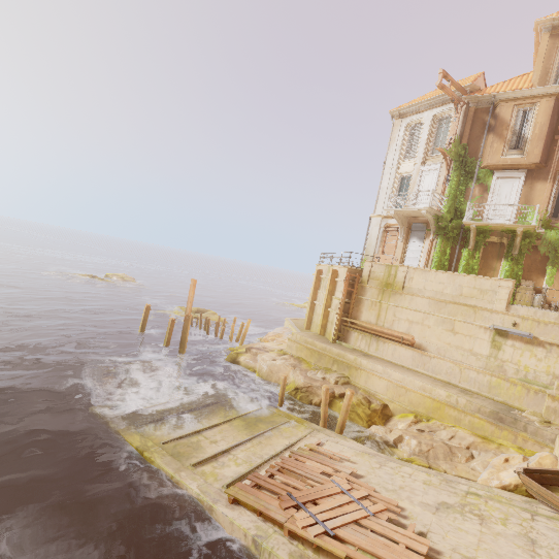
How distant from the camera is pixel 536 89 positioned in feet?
66.3

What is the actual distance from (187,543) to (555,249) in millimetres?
22703

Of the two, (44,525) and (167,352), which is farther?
(167,352)

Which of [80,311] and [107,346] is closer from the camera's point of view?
[107,346]

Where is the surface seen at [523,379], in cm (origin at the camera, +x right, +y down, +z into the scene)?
(1088, 450, 1465)

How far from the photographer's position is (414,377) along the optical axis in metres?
16.6

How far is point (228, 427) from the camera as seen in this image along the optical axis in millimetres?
13778

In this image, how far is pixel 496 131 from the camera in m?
21.2

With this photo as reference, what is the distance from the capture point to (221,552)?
27.5ft

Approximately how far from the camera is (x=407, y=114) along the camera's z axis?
2636 cm

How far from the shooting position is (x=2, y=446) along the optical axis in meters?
11.4

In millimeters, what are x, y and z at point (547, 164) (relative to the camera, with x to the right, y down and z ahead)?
(15789, -6704, 19982)

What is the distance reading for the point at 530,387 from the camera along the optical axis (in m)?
14.4

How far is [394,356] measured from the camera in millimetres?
19029

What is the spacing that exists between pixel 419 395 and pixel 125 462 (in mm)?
13171

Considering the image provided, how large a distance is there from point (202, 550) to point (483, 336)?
14987 millimetres

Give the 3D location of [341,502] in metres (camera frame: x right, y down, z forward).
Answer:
(1.76, 6.35, 9.06)

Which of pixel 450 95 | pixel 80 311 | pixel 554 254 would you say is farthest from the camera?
pixel 80 311

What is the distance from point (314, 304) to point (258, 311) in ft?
93.1

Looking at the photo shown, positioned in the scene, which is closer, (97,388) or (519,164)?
(97,388)

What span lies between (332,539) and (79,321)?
2866 centimetres

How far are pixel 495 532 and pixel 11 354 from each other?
24.3m

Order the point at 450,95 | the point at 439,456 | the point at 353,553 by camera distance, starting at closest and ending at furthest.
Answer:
the point at 353,553 → the point at 439,456 → the point at 450,95
